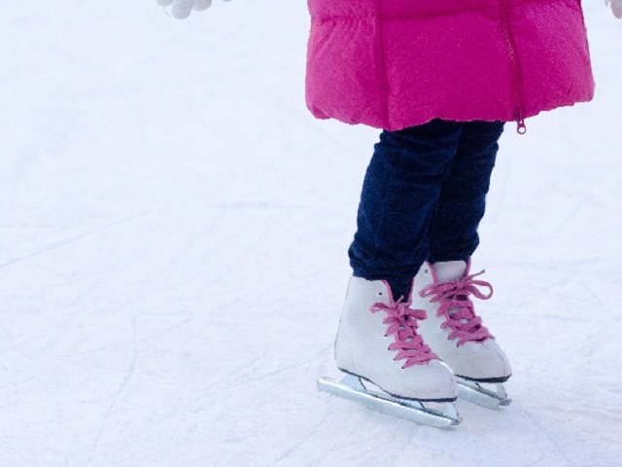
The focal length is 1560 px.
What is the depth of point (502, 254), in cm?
302.2
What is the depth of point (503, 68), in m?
2.04
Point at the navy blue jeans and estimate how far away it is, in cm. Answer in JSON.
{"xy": [424, 197], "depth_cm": 218.5}
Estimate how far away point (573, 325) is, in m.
2.60
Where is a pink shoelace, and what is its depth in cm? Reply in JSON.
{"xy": [461, 307], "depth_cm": 231.9}
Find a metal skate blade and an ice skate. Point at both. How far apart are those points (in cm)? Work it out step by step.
Metal skate blade: at (391, 403), depth ≈ 225.7 cm
Ice skate: at (390, 359), depth ≈ 225.1 cm
Difference across the image ≈ 6.4 cm
Depth difference = 225.7 − 225.1 = 0.6 cm
Total distance = √(difference across the image² + depth difference²) = √(6.4² + 0.6²) = 6.4 cm
